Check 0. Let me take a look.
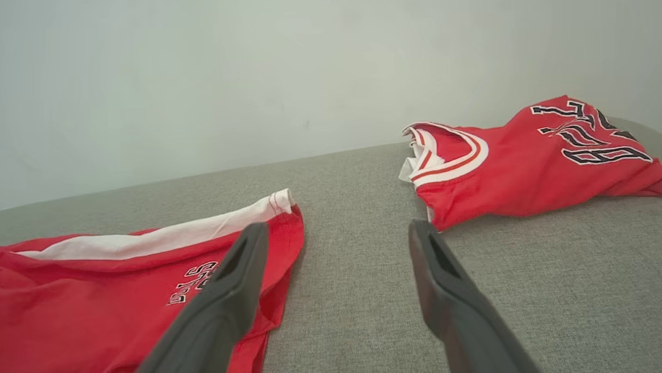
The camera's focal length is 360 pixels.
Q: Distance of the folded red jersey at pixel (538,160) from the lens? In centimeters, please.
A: It's about 28 cm away.
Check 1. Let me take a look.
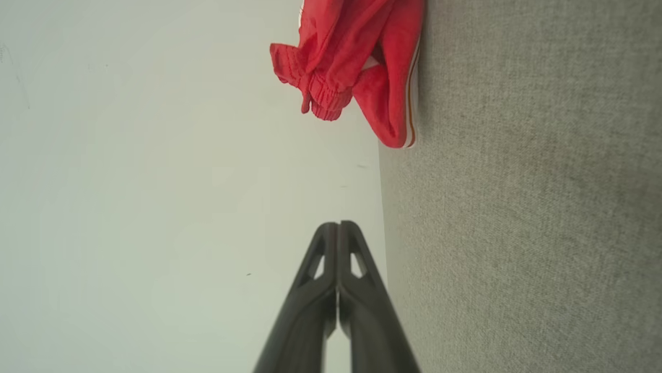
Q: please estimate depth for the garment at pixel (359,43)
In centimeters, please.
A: It's roughly 21 cm from the lens.
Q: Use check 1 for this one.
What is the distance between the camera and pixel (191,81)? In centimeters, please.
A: I'd estimate 51 cm.
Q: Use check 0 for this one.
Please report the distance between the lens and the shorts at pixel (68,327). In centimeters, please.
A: About 24 cm.
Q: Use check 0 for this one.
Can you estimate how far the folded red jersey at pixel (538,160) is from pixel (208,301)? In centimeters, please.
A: The distance is about 28 cm.
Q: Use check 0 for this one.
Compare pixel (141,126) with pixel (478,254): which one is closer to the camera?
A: That would be pixel (478,254).
